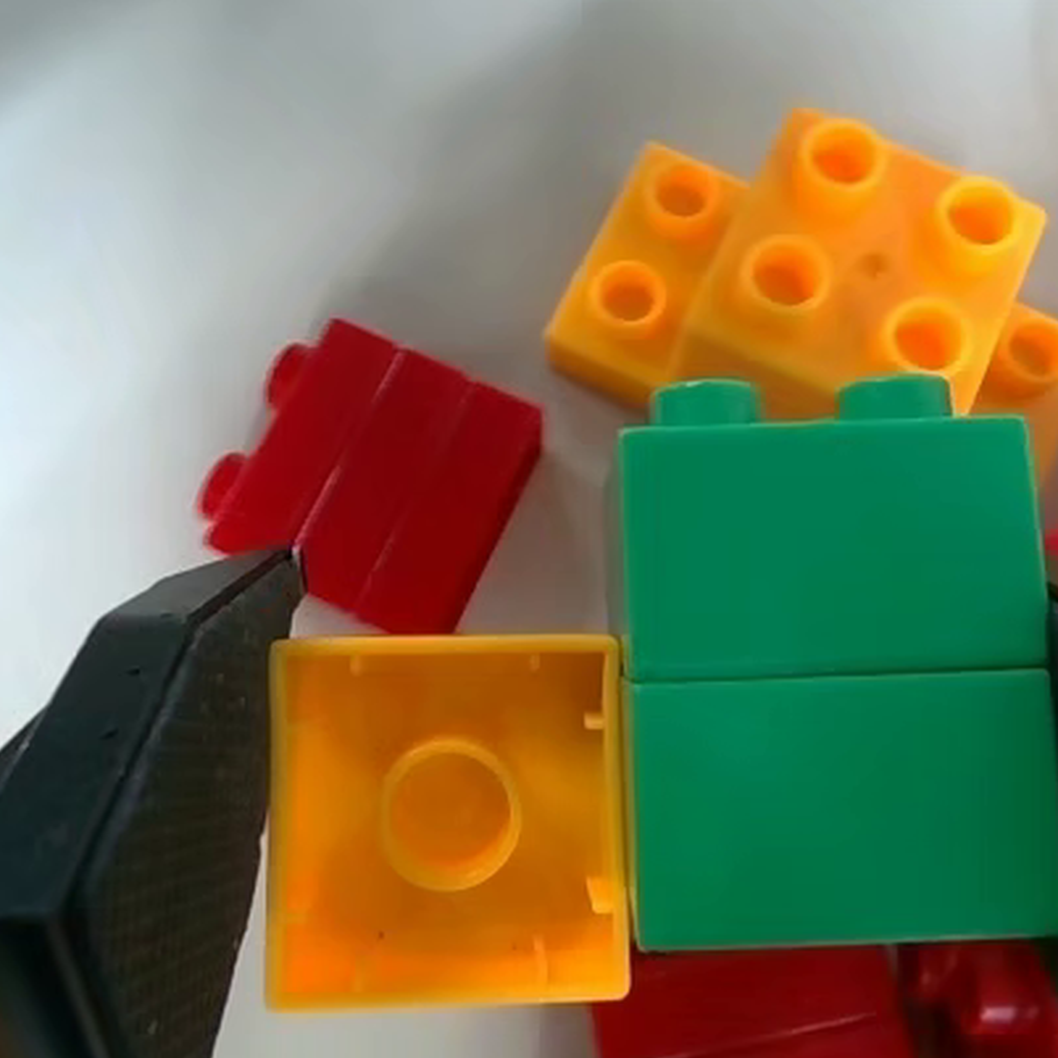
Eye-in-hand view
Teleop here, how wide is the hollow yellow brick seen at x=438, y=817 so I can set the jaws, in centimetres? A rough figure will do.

3 centimetres

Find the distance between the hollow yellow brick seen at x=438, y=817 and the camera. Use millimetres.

87 millimetres

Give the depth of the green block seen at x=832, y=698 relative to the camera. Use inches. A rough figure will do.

3 inches

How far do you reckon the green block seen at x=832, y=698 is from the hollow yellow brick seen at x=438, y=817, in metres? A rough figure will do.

0.03 metres

